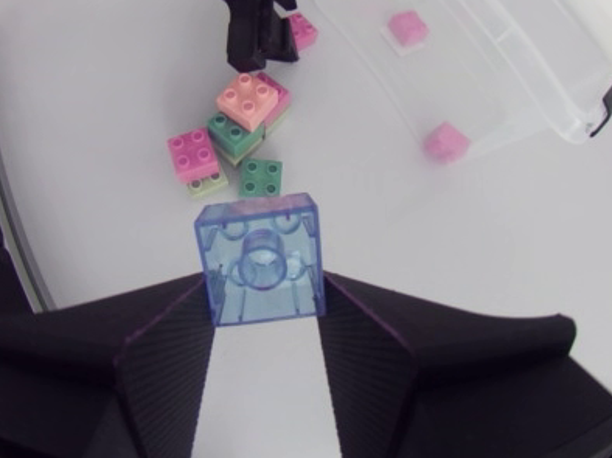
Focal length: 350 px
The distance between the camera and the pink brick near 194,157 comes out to 25.1 cm.
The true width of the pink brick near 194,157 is 3.1 cm.
